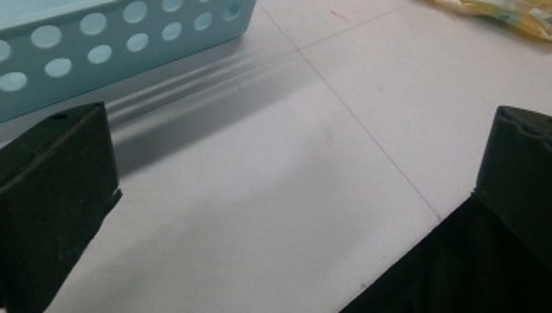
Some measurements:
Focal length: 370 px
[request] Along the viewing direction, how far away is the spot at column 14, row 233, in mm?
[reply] 56 mm
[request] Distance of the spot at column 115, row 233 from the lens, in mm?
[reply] 130 mm
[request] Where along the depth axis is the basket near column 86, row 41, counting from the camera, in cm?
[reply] 12.9 cm
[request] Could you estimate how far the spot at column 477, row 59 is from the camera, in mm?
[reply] 228 mm
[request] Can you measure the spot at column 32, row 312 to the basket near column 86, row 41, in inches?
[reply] 3.9 in
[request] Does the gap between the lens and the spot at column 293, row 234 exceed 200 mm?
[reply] no
